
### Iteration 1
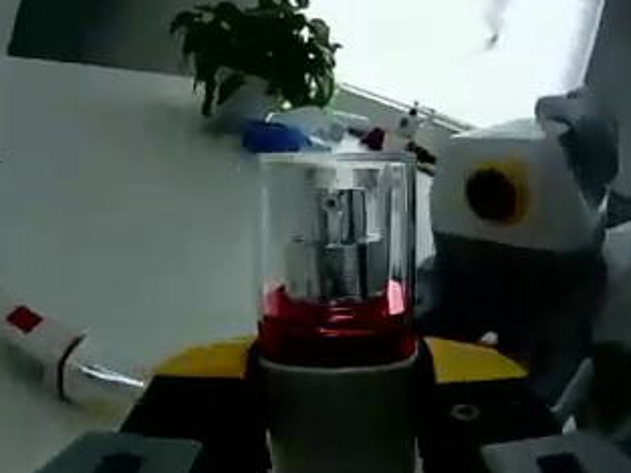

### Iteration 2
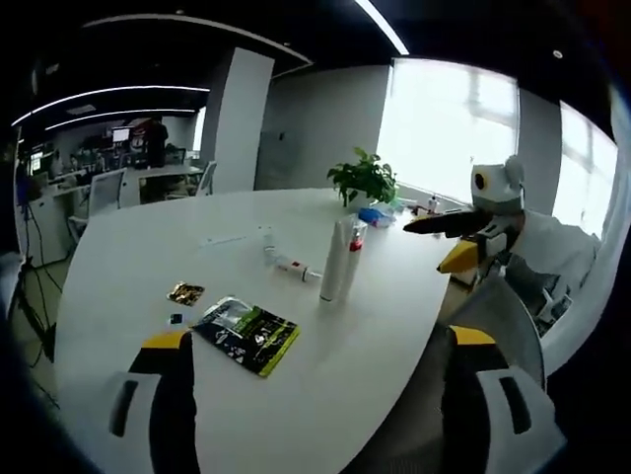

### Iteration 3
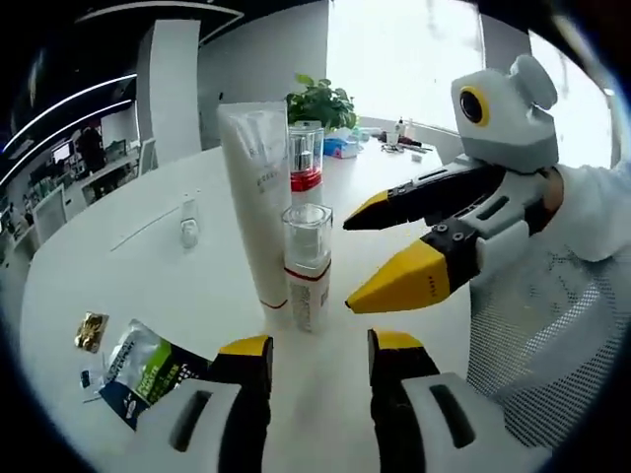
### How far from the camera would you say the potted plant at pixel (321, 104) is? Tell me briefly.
Somewhere near 752 millimeters.

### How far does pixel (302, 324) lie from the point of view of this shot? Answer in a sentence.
I'd say 178 millimeters.

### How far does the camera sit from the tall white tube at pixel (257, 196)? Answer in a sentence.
I'd say 113 millimeters.

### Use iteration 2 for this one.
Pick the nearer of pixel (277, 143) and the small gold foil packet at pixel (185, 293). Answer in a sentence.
That's the small gold foil packet at pixel (185, 293).

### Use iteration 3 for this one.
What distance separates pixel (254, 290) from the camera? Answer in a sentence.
I'd estimate 225 millimeters.

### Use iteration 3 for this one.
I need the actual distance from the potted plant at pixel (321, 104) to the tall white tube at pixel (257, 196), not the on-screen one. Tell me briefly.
Straight line: 834 millimeters.

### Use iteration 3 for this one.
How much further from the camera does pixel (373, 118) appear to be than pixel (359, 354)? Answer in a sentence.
Pixel (373, 118) is farther by 1812 millimeters.

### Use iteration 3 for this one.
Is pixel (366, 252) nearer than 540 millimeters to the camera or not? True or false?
true

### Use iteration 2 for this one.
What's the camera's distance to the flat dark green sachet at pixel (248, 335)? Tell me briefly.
About 292 millimeters from the camera.

